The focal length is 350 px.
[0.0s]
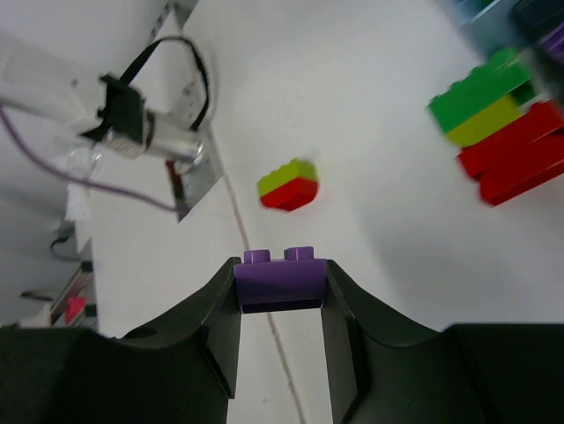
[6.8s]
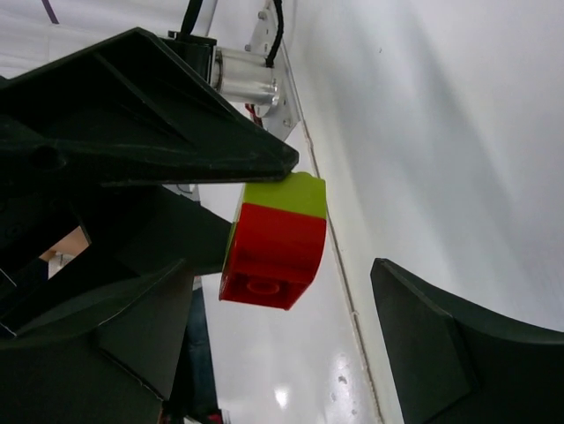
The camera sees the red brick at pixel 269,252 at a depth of 12 centimetres.
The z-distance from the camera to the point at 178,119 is 13 centimetres.
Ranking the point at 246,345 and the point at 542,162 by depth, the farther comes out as the point at 246,345.
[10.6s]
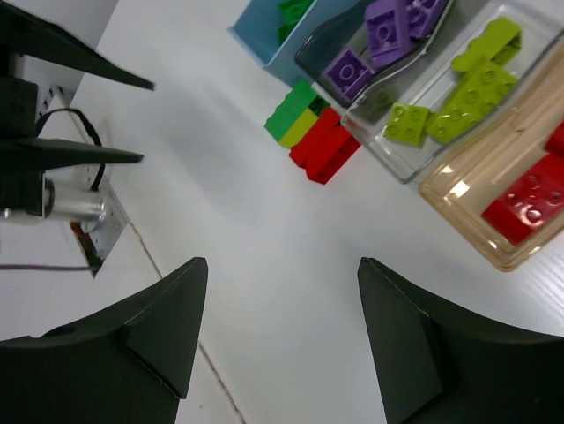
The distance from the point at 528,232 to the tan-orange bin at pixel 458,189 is 7 centimetres.
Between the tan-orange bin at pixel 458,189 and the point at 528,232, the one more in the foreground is the point at 528,232.
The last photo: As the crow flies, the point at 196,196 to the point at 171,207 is 5 centimetres.
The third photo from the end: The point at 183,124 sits 52 centimetres from the camera.
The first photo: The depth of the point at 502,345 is 3 centimetres.
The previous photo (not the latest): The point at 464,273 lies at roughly 23 centimetres from the camera.
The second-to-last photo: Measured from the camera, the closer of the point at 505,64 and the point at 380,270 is the point at 380,270.
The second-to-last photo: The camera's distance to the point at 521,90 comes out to 20 centimetres.
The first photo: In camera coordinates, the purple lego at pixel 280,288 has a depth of 12 centimetres.
